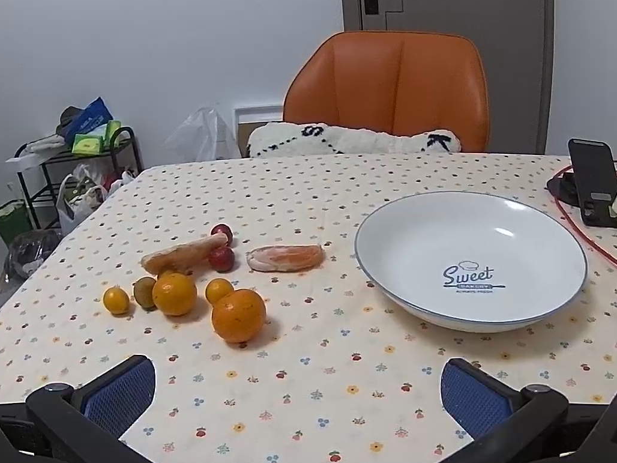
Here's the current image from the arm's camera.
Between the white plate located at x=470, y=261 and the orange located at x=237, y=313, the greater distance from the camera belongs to the white plate.
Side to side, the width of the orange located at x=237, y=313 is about 0.043 metres.
